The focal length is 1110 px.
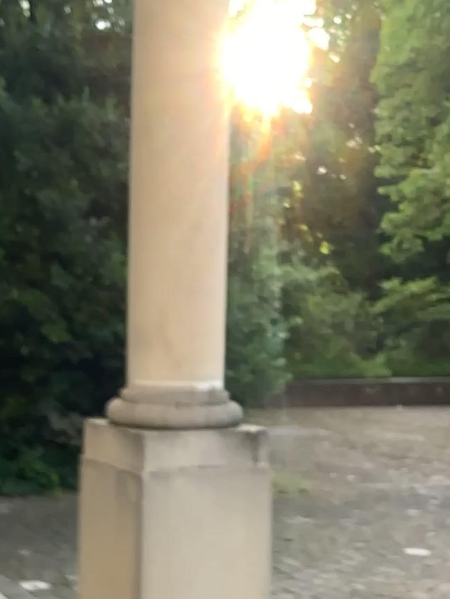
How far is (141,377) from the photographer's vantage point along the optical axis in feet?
10.1

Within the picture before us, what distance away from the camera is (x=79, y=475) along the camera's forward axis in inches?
123

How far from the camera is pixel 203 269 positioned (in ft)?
10.1

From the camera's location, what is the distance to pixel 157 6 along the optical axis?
3.06m

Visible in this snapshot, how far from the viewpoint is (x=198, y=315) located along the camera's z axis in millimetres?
3075

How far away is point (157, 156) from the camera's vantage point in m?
3.04

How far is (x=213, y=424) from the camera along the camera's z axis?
9.96 ft

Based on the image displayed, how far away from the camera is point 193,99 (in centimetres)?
305

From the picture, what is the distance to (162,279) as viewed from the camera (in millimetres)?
3043
